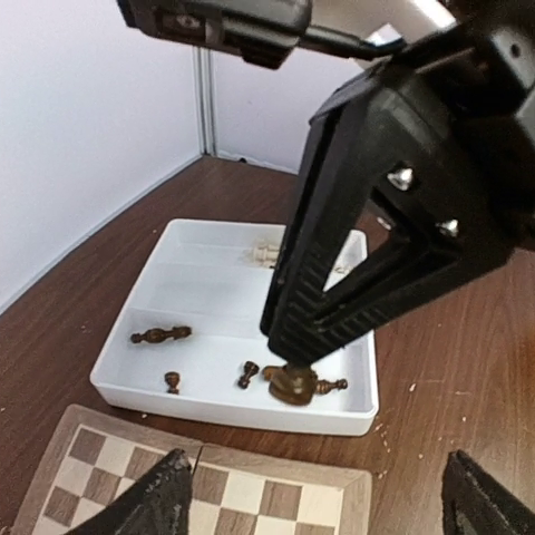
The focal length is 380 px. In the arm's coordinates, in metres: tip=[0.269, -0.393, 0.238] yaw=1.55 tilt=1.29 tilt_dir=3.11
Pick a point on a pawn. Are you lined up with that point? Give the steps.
Pawn: at (251, 368)
Going straight down, the gripper lands: below the picture
Gap right in the picture ~ -0.058 m
Gap up in the picture ~ 0.182 m
Picture right, in the arm's axes = (cos(yaw), sin(yaw)) = (cos(1.55), sin(1.55)) = (0.021, 1.000)
Picture up, in the arm's axes = (-sin(yaw), cos(yaw)) = (-1.000, 0.021)
Move = gap right * picture right + gap up * picture up = -0.058 * (0.021, 1.000) + 0.182 * (-1.000, 0.021) = (-0.183, -0.054) m
Target = tip + move = (0.269, -0.393) + (-0.183, -0.054) = (0.086, -0.447) m
Distance to move = sqrt((-0.183)**2 + (-0.054)**2) = 0.191 m
Lined up (within 0.02 m)? 0.191 >= 0.02, so no
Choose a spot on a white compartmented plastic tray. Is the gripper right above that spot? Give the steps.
White compartmented plastic tray: at (204, 281)
Going straight down, the gripper lands: below the picture
Gap right in the picture ~ -0.136 m
Gap up in the picture ~ 0.311 m
Picture right, in the arm's axes = (cos(yaw), sin(yaw)) = (cos(1.55), sin(1.55)) = (0.021, 1.000)
Picture up, in the arm's axes = (-sin(yaw), cos(yaw)) = (-1.000, 0.021)
Move = gap right * picture right + gap up * picture up = -0.136 * (0.021, 1.000) + 0.311 * (-1.000, 0.021) = (-0.314, -0.129) m
Target = tip + move = (0.269, -0.393) + (-0.314, -0.129) = (-0.045, -0.522) m
Distance to move = sqrt((-0.314)**2 + (-0.129)**2) = 0.339 m
Lined up (within 0.02 m)? 0.339 >= 0.02, so no
